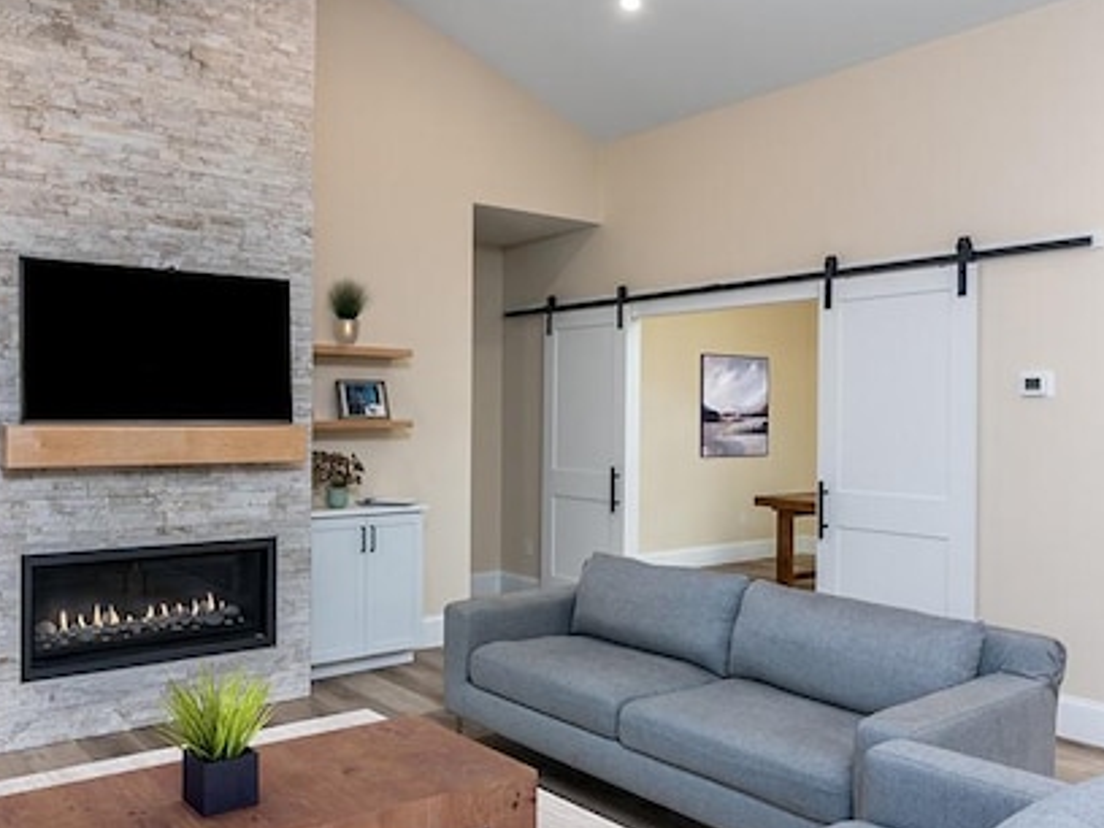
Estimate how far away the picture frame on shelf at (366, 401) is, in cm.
586.3
